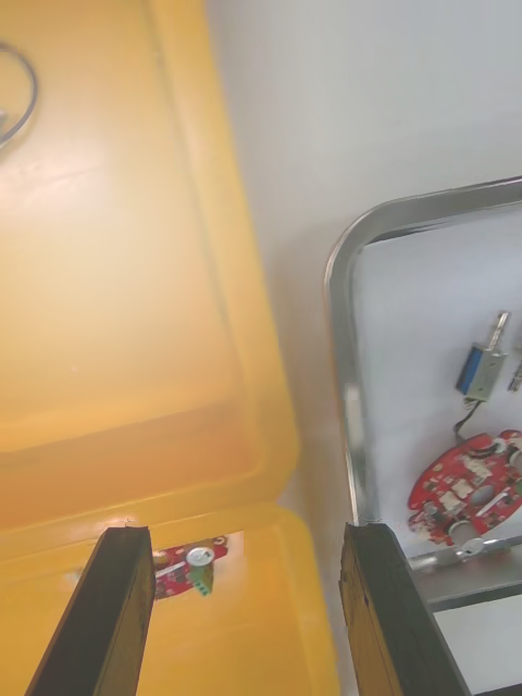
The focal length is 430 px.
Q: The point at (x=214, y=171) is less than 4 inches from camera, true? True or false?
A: false
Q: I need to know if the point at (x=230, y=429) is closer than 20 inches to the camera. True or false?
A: true
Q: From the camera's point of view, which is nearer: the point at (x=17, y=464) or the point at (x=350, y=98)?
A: the point at (x=350, y=98)
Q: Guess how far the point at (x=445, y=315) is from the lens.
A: 9.4 inches
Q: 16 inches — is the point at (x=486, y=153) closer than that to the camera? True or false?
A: true
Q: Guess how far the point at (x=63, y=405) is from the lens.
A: 9.4 inches
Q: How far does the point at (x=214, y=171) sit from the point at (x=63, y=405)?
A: 6.4 inches
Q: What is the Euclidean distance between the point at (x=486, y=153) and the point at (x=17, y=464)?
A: 11.9 inches
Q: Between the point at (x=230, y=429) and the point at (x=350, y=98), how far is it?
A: 6.9 inches
